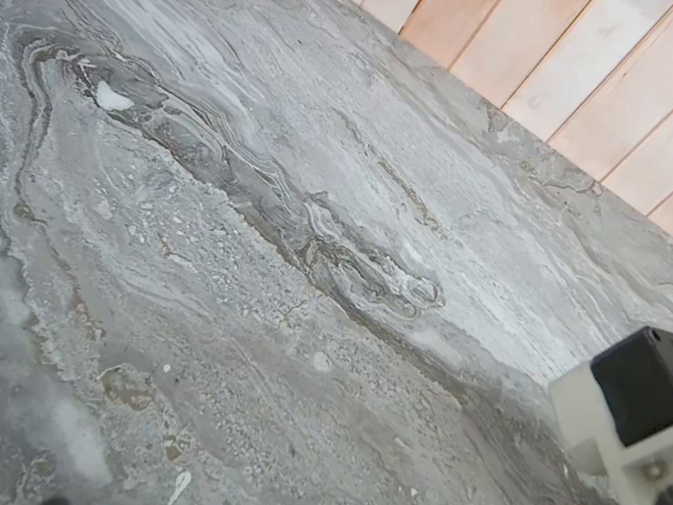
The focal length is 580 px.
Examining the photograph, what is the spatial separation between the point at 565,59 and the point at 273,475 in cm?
50.3

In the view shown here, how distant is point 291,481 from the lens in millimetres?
258

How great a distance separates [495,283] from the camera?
1.348 ft

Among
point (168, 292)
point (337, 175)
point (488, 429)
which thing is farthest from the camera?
point (337, 175)

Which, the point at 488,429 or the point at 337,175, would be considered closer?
the point at 488,429

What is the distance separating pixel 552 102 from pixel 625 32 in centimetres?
9.5

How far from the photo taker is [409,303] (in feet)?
1.169

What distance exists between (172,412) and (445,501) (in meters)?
0.136

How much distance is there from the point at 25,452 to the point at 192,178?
0.153 metres

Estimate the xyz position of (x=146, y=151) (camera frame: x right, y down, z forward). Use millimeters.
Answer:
(-104, -53, 320)

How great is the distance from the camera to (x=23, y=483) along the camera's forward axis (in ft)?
0.694

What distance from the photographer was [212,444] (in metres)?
0.250

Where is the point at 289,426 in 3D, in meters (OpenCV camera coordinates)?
(-0.021, 0.072, 0.271)

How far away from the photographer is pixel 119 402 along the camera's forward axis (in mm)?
241

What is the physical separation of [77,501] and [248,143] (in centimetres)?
21.1

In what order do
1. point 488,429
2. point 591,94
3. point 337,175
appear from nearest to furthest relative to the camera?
1. point 488,429
2. point 337,175
3. point 591,94

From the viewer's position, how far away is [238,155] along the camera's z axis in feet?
1.166

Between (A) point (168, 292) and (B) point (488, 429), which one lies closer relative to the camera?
(A) point (168, 292)

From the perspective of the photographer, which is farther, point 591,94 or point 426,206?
point 591,94

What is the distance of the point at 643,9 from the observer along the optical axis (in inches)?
21.15

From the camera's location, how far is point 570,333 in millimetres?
421

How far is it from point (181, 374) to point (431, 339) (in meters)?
0.151

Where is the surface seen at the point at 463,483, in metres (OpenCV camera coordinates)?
(0.064, 0.107, 0.301)
